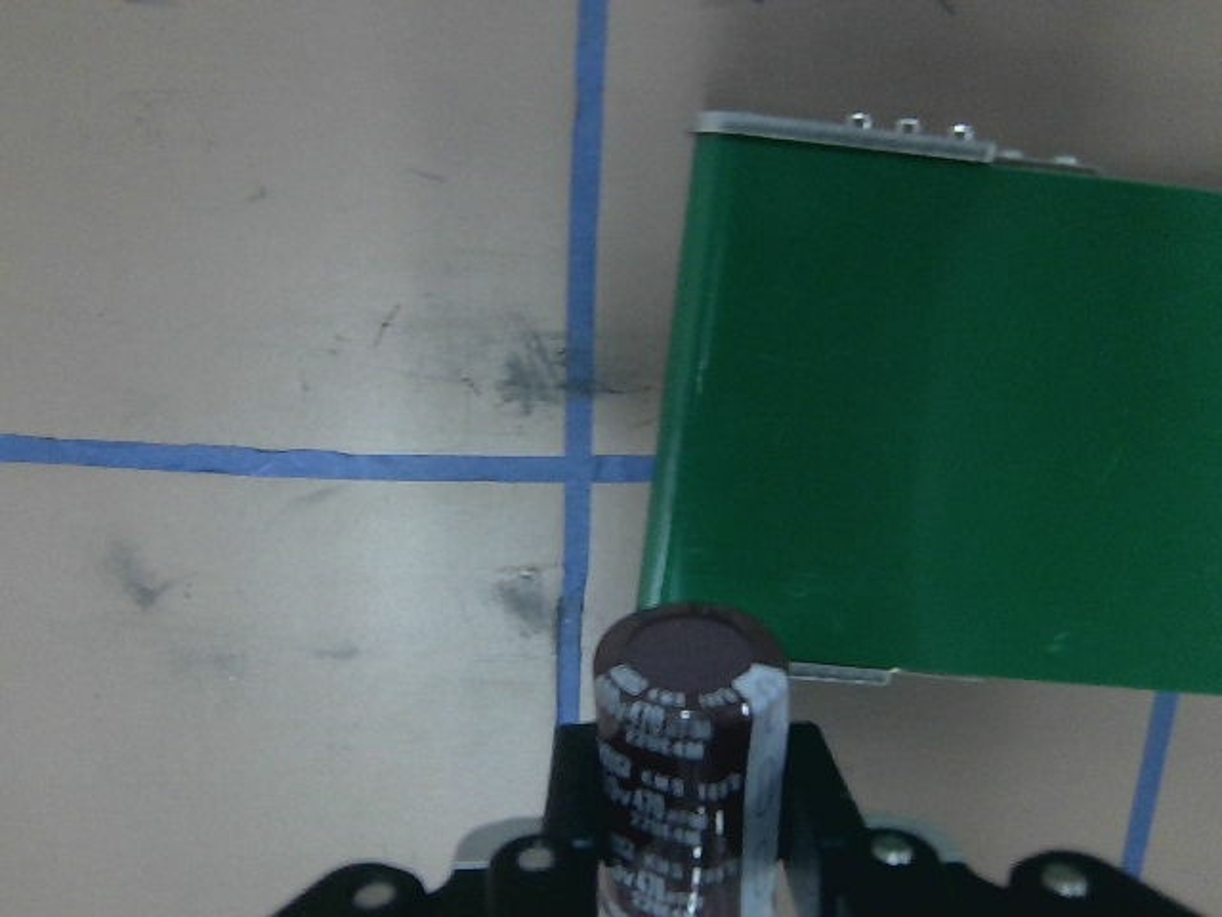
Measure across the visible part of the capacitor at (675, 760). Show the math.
Physical size ≈ 2.9 cm
Edge pixels: (600, 760), (783, 760)
Apparent size = 783 - 600 = 183 px
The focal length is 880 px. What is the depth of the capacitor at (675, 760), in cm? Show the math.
Depth = focal length × physical size / apparent size = 880 × 2.9 / 183 = 13.9 cm
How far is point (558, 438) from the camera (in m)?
0.329
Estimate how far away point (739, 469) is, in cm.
26.2
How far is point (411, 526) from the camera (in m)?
0.336
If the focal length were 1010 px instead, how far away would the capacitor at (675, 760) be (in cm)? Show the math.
Depth = focal length × physical size / apparent size = 1010 × 2.9 / 183 = 16.0 cm
